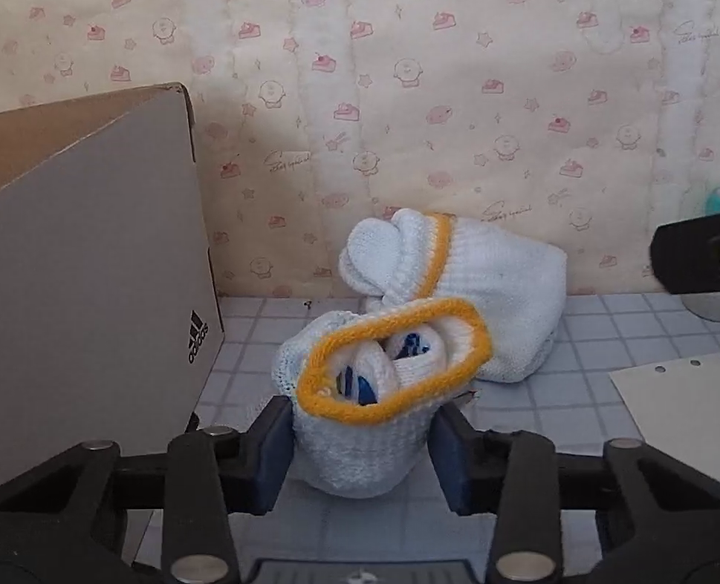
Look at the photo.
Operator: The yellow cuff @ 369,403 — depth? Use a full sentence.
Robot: The z-distance from the camera to the yellow cuff @ 369,403 is 125 mm.
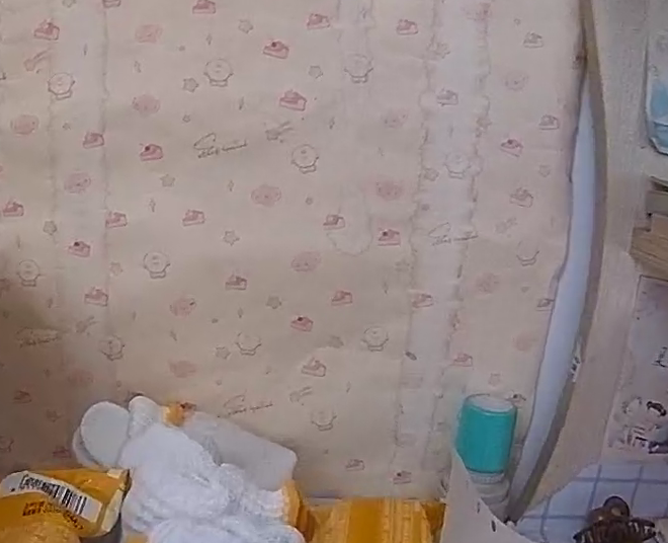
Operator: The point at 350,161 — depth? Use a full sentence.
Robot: The z-distance from the camera to the point at 350,161 is 320 mm.
